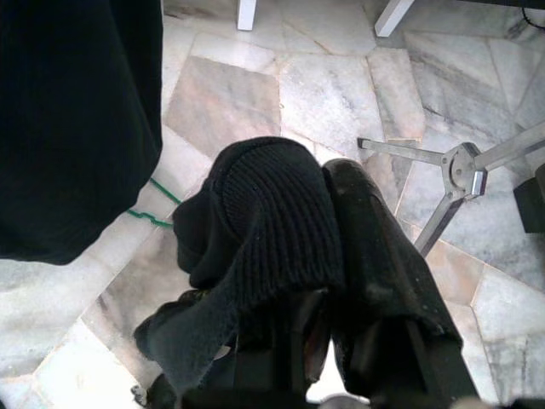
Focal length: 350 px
Q: how far away is pixel [212, 93] from the camera in this shot
In centimeters, please. Number only.
A: 83.6
Q: Which of these two is further from the camera: pixel [465, 366], pixel [85, 274]?
A: pixel [85, 274]
Q: Please compute the straight-line distance between pixel [212, 93] and pixel [465, 366]. In centimeters, please. Number only.
A: 83.8
Q: How far away from the viewer does pixel [484, 354] sit in centimeters? Number only.
A: 77.8
Q: Which one's nearer, pixel [244, 204] or pixel [353, 60]?
A: pixel [244, 204]
Q: In this picture, how far from the camera is pixel [516, 124] in centimeters? Number only.
A: 99.1
Q: If you measured straight from pixel [516, 124] to pixel [85, 274] with a ruler, what would you get in centimeters? Number only.
A: 116.5
Q: Between pixel [244, 204] and pixel [353, 60], how far is it in centimeters? Number only.
A: 97.8
